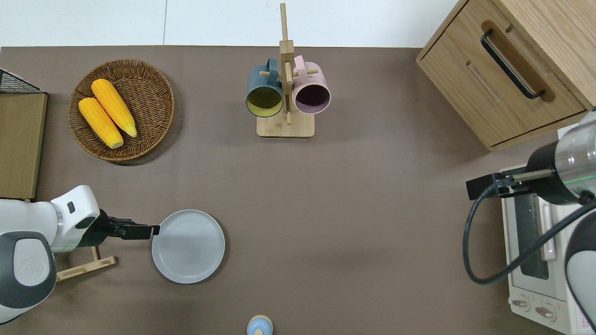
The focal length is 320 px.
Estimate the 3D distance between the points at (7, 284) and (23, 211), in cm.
11.6
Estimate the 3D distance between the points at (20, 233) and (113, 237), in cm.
19.0
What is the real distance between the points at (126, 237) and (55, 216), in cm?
12.8
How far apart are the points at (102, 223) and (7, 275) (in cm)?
18.6
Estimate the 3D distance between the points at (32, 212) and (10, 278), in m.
0.114
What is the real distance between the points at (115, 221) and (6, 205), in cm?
19.3
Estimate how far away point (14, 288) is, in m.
0.430
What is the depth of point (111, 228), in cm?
62.5
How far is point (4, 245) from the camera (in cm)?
44.3
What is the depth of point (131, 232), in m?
0.632
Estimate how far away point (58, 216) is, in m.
0.536
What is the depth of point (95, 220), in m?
0.599
